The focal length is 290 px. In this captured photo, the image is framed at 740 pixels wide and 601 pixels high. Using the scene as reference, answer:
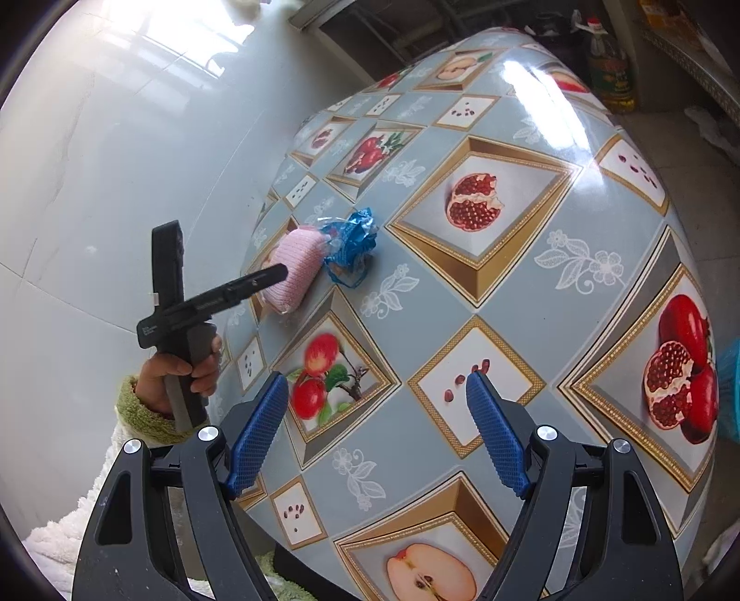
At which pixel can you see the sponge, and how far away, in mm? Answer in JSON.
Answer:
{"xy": [296, 268], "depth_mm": 298}

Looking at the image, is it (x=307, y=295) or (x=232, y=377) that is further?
(x=232, y=377)

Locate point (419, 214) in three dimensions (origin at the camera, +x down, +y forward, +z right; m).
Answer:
(-0.081, 0.246, 0.037)

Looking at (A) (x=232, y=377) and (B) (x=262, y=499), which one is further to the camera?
(A) (x=232, y=377)

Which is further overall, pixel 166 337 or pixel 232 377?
pixel 232 377

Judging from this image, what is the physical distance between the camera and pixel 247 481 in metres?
0.07

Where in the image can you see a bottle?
(611,70)

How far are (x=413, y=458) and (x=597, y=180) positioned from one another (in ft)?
0.76

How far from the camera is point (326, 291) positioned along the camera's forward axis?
11.55 inches

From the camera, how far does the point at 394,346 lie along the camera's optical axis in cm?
21.3

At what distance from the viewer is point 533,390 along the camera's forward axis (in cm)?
13.7

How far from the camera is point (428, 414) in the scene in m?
0.17

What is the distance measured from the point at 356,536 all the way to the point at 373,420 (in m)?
0.10

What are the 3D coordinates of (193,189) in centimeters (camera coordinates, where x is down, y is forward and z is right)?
(-22.4, 43.6, -36.3)

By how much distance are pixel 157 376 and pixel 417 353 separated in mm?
255

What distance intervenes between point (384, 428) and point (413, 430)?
2.4 cm

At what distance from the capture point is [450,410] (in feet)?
0.55

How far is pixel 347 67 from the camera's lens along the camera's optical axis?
0.83m

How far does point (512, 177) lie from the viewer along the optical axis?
0.19 metres

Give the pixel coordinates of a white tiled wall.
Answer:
[116,162]
